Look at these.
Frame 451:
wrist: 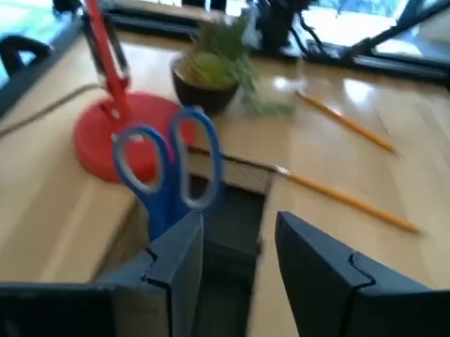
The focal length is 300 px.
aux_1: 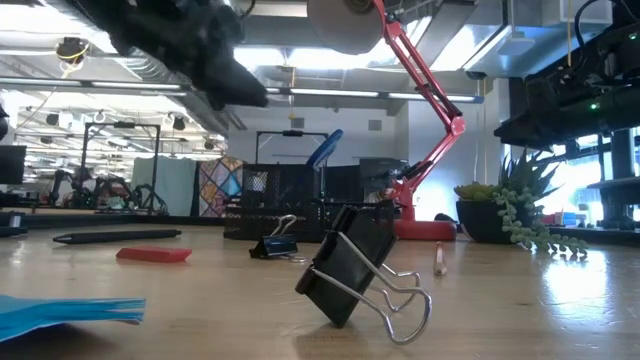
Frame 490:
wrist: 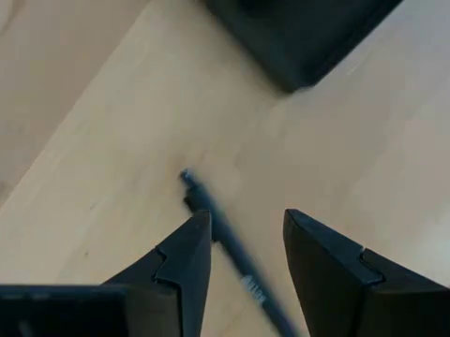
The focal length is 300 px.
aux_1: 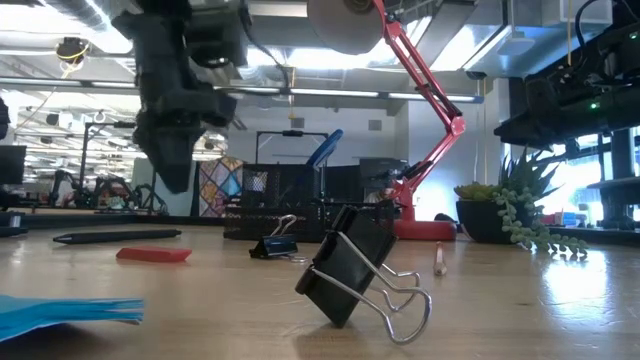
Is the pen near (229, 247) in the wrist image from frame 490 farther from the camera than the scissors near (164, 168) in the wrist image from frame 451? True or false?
false
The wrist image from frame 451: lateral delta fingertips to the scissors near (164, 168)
left: 1.7 inches
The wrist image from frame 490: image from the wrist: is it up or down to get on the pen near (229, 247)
down
